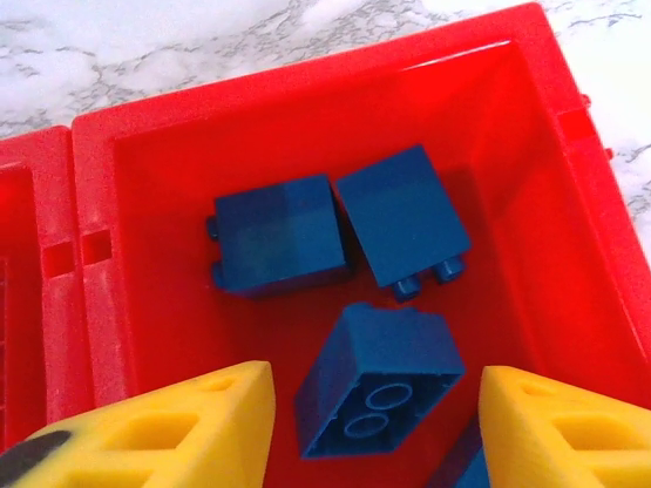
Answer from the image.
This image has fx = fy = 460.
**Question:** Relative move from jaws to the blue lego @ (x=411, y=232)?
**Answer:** Right 1.0 centimeters / up 0.5 centimeters / forward 5.8 centimeters

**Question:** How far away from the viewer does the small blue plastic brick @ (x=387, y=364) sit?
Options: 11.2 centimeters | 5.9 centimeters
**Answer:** 11.2 centimeters

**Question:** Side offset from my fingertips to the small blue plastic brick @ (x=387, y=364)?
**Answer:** Right 0.2 centimeters

